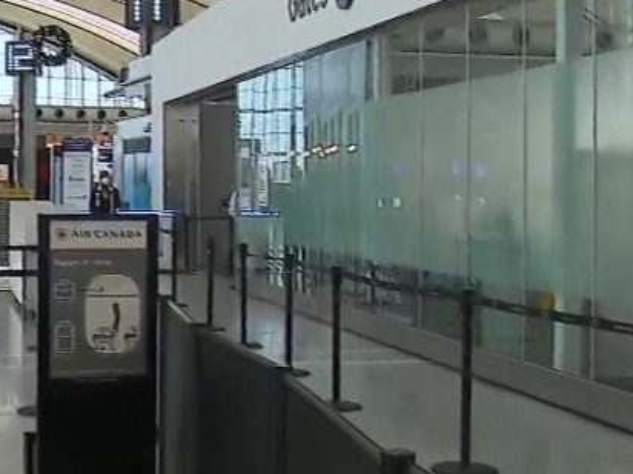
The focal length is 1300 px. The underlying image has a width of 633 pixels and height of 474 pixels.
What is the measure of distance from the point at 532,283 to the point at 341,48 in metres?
5.06

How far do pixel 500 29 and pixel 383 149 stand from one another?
9.44 ft

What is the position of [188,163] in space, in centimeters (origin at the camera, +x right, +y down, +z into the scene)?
(-227, -131, 2289)

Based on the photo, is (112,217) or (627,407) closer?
(112,217)

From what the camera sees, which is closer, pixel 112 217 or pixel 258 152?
pixel 112 217

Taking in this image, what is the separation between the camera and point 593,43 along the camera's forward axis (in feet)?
31.0

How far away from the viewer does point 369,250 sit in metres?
13.9

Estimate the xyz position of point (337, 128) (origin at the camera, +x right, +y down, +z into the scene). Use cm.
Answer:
(23, -124, 1481)

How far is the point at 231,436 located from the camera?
4418 millimetres

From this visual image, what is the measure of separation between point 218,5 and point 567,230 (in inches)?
417

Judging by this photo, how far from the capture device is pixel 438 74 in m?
12.0

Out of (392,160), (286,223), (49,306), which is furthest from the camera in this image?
(286,223)

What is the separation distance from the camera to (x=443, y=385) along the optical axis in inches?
403

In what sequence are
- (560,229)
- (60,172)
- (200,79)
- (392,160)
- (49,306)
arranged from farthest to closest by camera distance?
1. (60,172)
2. (200,79)
3. (392,160)
4. (560,229)
5. (49,306)

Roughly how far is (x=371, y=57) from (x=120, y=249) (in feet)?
27.1

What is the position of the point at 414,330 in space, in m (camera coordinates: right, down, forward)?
(0.88, 0.86, 12.21)

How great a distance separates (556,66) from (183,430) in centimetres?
555

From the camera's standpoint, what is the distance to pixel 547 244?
395 inches

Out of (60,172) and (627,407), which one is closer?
(627,407)

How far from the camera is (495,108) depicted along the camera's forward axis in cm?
1090

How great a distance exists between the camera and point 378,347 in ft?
41.7

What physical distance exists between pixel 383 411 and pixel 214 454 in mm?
4218

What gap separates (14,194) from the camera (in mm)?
20916
